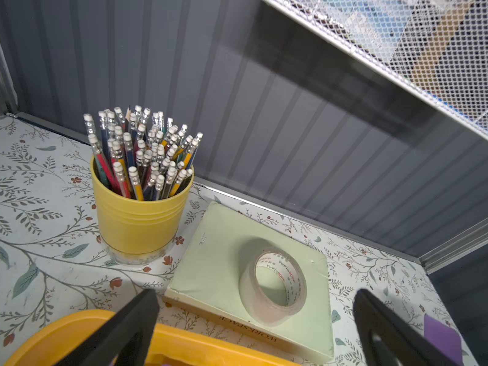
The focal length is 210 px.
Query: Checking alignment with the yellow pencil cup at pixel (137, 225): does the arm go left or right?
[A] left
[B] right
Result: [A]
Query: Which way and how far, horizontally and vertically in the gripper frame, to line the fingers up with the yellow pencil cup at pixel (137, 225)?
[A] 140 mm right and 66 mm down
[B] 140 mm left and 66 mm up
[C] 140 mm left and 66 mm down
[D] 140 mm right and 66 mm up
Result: [C]
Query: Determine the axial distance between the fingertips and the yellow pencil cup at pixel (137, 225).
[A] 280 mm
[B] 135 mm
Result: [B]
